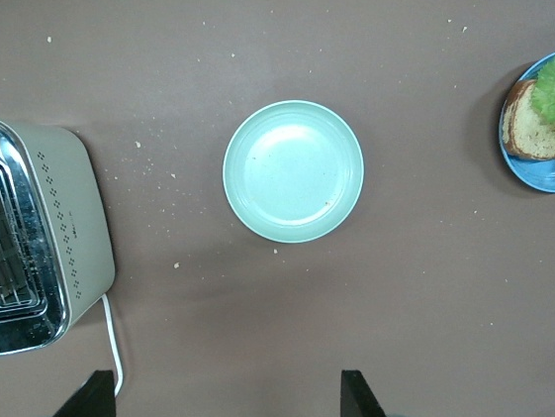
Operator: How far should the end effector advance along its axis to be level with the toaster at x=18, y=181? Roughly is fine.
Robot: 22 centimeters
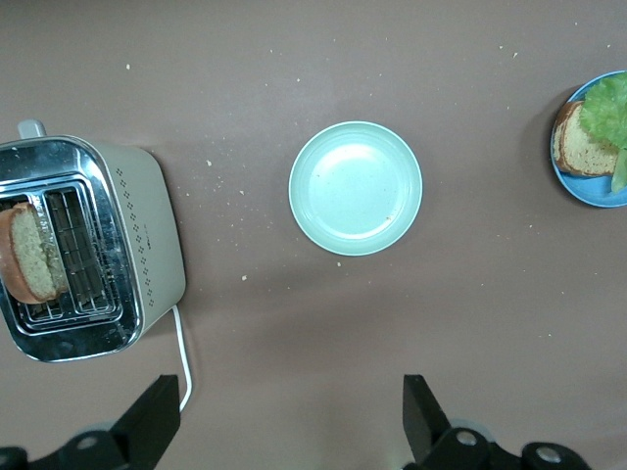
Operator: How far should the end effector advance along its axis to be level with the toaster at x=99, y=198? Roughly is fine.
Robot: 25 centimeters
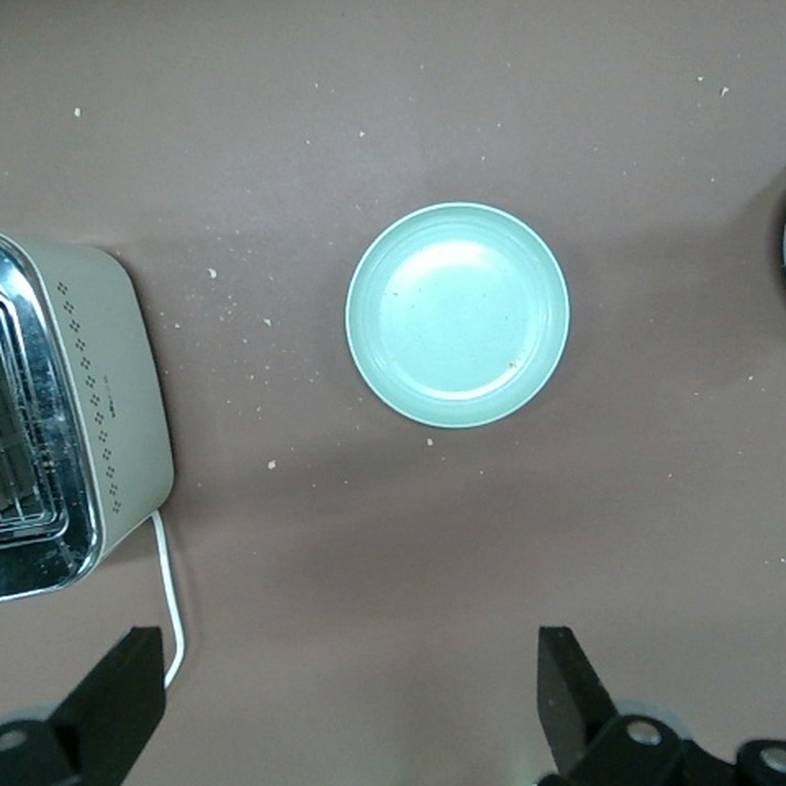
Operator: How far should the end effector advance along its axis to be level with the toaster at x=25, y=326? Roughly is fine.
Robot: 25 centimeters
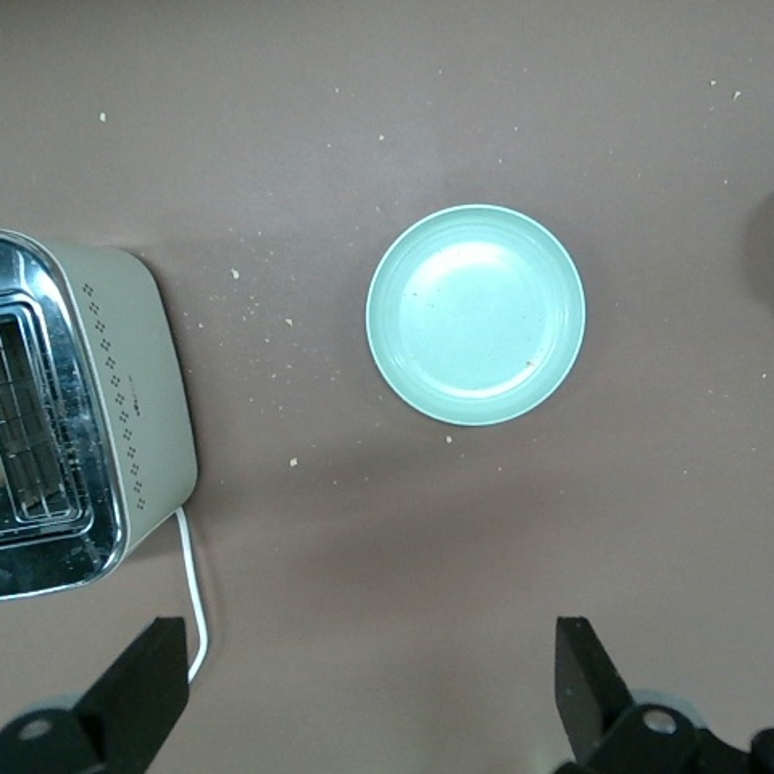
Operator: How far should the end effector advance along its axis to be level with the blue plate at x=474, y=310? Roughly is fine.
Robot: 43 centimeters
